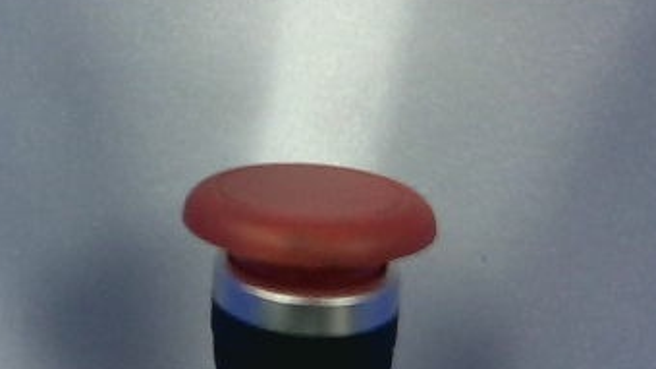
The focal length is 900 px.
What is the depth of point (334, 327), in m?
0.134
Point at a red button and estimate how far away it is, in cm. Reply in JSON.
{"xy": [334, 223], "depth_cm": 14.1}
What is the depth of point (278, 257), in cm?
13.7
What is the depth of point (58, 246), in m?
0.185
